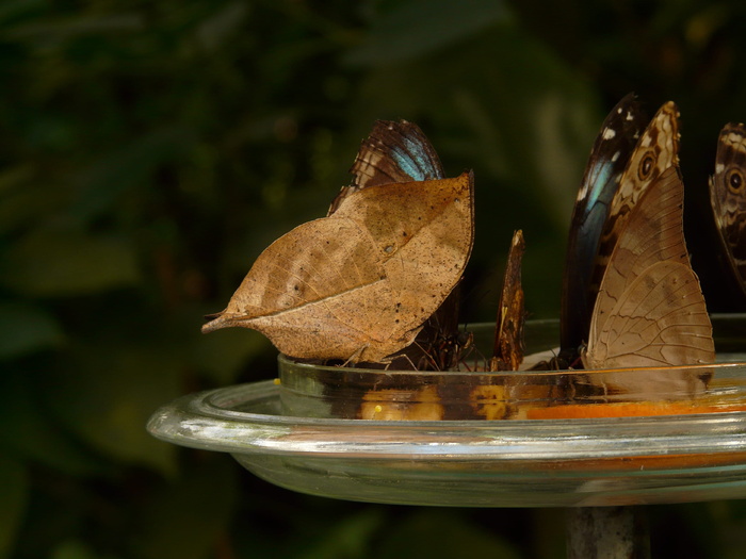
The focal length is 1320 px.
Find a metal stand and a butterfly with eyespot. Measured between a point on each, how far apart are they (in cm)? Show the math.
Metal stand: pixel (607, 532), depth ≈ 30.2 cm
Butterfly with eyespot: pixel (610, 208), depth ≈ 33.5 cm
Offset in the image plane ≈ 7.6 cm
Depth offset = 33.5 − 30.2 = 3.3 cm
Distance = √(offset in the image plane² + depth offset²) = √(7.6² + 3.3²) = 8.3 cm
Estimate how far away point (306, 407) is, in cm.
29.7
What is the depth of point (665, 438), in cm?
25.2
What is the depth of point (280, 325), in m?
0.33
